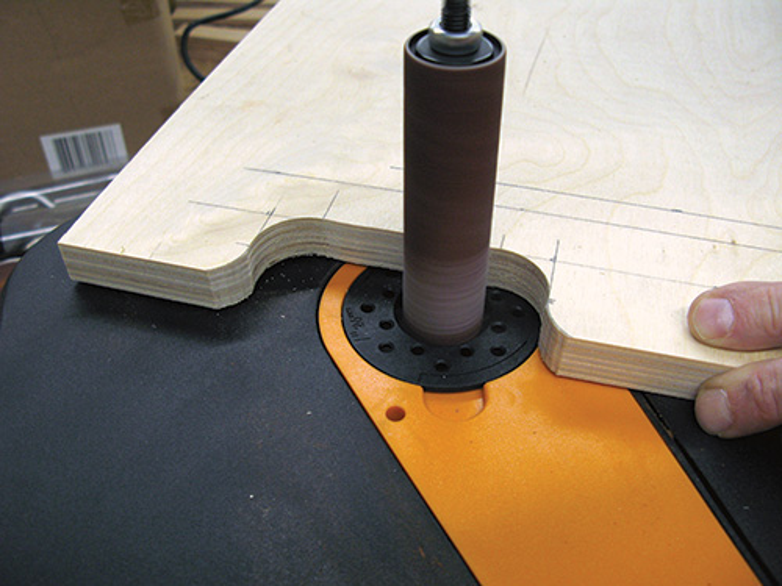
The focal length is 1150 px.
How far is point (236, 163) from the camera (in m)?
0.585
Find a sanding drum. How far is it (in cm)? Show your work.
Position in the image: (449, 185)
Edge pixels: (443, 344), (462, 35)
Size in the image = sqrt((462 - 443)**2 + (344 - 35)**2) = 310 px
Actual size ~ 12.4 cm
Depth = focal length * actual size / size in the image = 1150 * 12.4 / 310 = 46.0 cm
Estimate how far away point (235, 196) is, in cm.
56.4
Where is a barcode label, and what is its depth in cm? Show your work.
Position in the image: (85, 150)
Edge pixels: (44, 153), (124, 144)
Size in the image = sqrt((124 - 44)**2 + (153 - 144)**2) = 81 px
Actual size ~ 6.1 cm
Depth = focal length * actual size / size in the image = 1150 * 6.1 / 81 = 86.6 cm
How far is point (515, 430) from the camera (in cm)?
49.4
